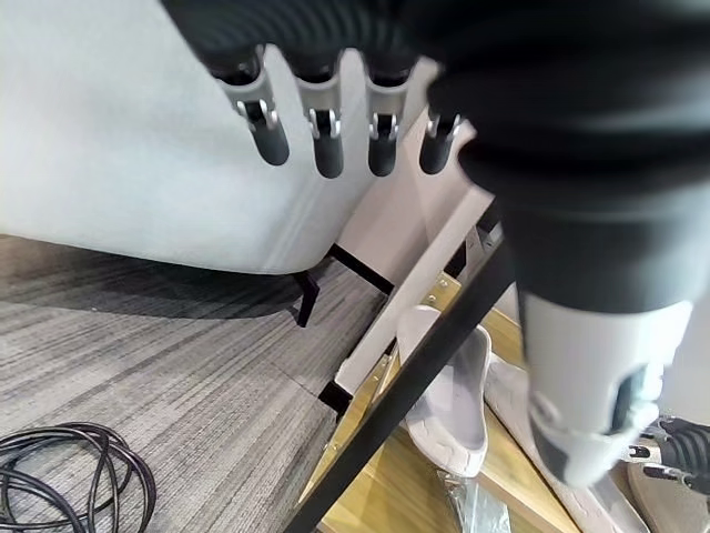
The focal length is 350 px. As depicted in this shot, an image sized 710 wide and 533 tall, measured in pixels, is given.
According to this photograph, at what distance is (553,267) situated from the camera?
0.206ft

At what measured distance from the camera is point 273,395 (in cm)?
64.8

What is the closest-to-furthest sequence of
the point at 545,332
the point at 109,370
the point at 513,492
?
the point at 545,332, the point at 513,492, the point at 109,370

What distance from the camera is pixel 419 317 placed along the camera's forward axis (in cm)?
45.5

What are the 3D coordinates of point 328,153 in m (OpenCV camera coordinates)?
(-0.017, -0.066, 0.172)

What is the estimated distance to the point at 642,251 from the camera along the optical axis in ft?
0.18

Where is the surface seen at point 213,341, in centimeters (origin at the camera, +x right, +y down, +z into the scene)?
(-29.2, 11.0, 67.6)

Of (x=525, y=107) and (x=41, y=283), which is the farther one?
(x=41, y=283)

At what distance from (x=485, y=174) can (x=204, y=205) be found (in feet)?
1.72

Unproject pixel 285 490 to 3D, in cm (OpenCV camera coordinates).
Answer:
(-11.4, 30.5, 51.3)

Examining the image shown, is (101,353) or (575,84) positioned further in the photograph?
(101,353)

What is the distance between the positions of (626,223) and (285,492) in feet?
1.90

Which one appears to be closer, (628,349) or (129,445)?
(628,349)

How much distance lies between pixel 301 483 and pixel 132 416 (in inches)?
10.34

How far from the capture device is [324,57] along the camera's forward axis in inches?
3.98

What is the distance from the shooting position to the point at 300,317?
88.2 cm

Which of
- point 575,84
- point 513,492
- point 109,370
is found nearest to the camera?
point 575,84

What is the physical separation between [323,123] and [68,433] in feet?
1.62

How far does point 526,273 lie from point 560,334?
0.049ft

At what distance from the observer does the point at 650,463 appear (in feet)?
1.02

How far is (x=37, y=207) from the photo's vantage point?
432mm

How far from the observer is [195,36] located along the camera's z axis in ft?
0.24

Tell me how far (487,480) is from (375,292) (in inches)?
38.49
